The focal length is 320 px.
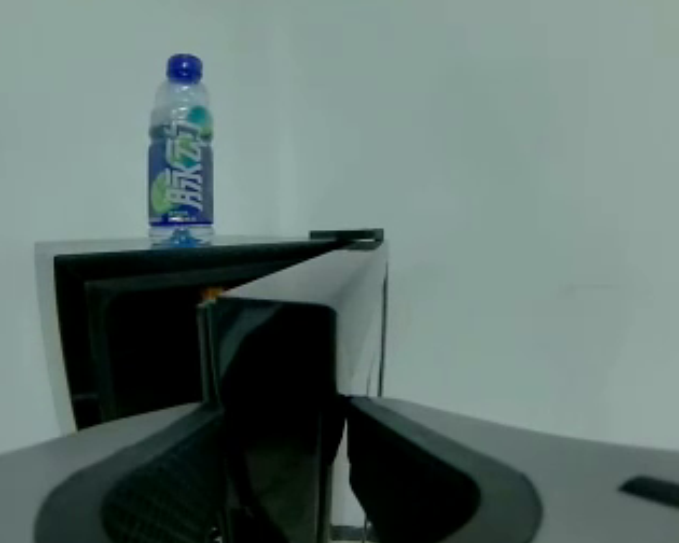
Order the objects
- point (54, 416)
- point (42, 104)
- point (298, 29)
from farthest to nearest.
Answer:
point (298, 29) → point (54, 416) → point (42, 104)

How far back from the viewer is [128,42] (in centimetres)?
48.3

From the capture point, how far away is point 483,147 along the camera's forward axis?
2.325ft

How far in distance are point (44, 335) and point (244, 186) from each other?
0.624 meters

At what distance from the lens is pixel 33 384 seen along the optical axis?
15.50 inches

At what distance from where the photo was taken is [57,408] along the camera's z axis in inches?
17.02

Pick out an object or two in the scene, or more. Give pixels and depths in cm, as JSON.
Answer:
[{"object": "bottle", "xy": [182, 151], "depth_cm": 28.2}]

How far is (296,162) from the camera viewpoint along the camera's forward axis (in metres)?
0.874

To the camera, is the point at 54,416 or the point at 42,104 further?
the point at 54,416

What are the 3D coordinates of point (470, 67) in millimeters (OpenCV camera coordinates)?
(334, -475, 682)

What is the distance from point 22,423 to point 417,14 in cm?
123.5

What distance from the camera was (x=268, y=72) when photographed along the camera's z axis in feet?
2.626

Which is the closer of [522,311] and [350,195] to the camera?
[522,311]

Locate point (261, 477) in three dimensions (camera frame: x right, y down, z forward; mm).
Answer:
(-23, 69, 97)

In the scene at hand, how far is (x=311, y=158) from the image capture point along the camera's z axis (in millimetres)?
856

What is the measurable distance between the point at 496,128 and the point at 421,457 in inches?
31.56

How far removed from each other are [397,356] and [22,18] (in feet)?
3.581

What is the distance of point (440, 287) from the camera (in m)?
0.796
